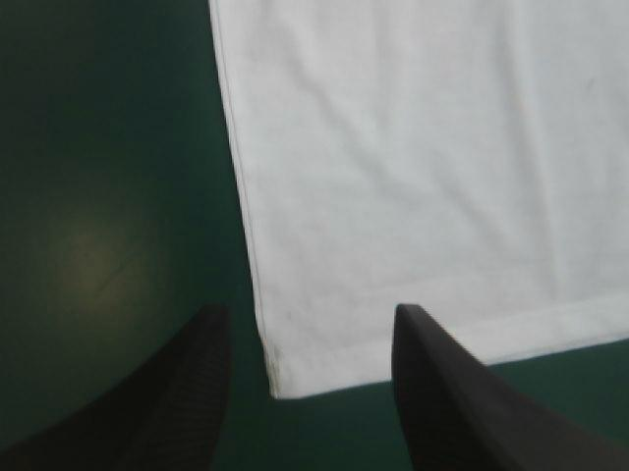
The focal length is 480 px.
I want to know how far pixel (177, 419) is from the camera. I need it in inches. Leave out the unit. 3.1
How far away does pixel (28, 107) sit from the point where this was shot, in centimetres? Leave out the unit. 25.1
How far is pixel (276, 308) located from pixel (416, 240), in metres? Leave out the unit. 0.084
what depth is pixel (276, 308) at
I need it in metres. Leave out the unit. 0.264
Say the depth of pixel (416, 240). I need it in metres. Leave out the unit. 0.265
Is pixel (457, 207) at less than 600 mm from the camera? Yes.
